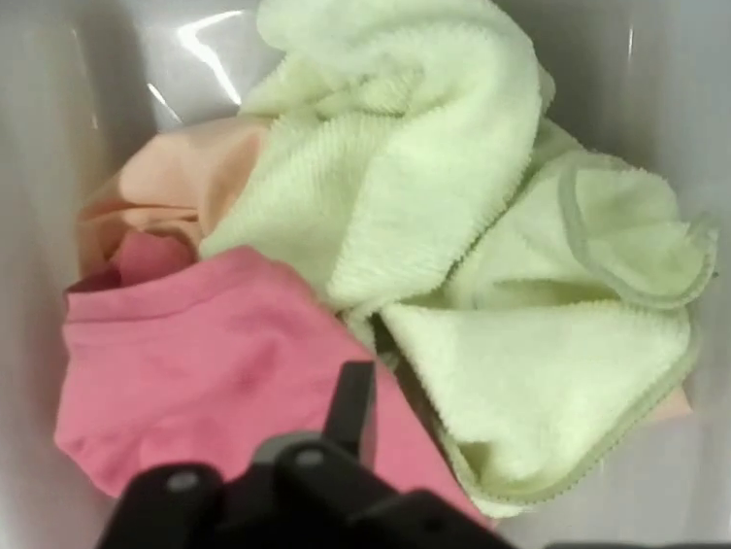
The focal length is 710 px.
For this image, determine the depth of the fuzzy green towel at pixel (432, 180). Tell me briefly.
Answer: 0.217 meters from the camera.
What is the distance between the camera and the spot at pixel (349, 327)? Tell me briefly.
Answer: It's 0.218 meters away.
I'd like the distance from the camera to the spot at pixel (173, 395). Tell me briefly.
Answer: Looks like 0.233 meters.
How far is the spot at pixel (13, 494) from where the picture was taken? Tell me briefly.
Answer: Estimated at 0.267 meters.
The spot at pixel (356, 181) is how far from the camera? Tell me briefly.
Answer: Depth: 0.237 meters.
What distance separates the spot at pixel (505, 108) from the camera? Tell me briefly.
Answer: The spot at pixel (505, 108) sits about 0.215 meters away.
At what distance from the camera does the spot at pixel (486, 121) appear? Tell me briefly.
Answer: Approximately 0.215 meters.
